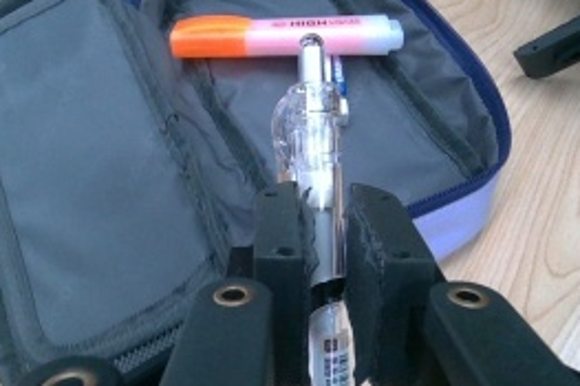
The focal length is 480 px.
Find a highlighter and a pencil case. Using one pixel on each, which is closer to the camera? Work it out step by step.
Highlighter: at (210, 36), depth ~ 24.8 cm
Pencil case: at (109, 135), depth ~ 20.9 cm
Depths: 20.9 < 24.8
Closer: pencil case
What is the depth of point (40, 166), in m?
0.211
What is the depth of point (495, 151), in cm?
21.3
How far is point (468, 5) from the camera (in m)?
0.306
